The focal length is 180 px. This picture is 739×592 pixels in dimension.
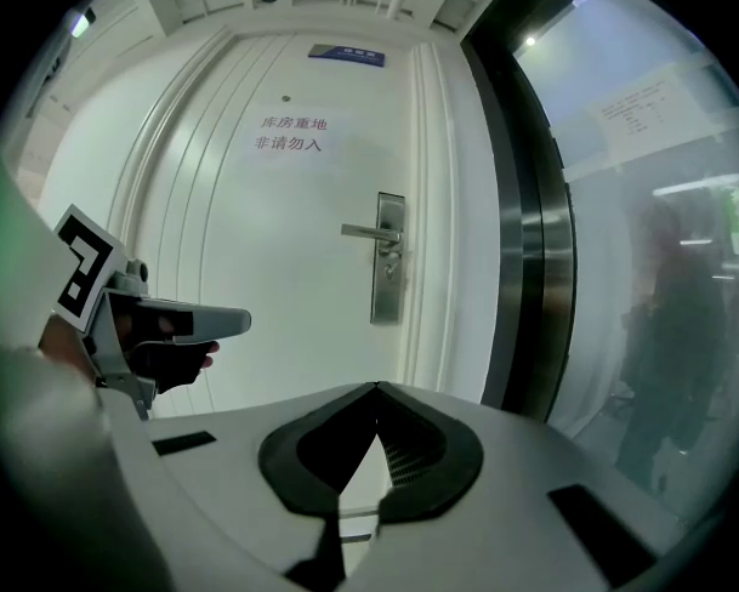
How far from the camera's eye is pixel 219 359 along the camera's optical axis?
0.38m

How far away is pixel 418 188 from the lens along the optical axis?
0.42 meters

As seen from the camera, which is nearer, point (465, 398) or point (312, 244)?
point (312, 244)

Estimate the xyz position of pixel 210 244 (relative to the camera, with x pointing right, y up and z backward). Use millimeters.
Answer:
(-386, 124, -358)

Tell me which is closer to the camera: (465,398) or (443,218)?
(443,218)

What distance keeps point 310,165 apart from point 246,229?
0.723ft

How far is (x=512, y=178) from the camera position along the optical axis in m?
0.43

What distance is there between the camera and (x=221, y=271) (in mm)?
368

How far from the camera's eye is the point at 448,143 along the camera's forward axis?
0.40 metres

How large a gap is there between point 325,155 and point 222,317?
17.91 inches

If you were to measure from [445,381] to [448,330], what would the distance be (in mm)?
151

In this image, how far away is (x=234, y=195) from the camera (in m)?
0.36

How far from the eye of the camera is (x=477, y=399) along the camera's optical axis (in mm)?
495

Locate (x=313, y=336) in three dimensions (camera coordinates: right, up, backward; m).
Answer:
(-0.133, -0.096, -0.421)

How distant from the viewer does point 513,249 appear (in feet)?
1.45

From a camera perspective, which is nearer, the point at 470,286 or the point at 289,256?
the point at 289,256

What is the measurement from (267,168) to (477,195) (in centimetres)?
57.9

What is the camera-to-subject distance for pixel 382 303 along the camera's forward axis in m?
0.44

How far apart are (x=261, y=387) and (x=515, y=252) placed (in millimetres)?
783

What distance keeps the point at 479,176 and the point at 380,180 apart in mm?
320

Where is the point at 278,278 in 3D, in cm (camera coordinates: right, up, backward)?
(-21.0, 4.0, -39.8)
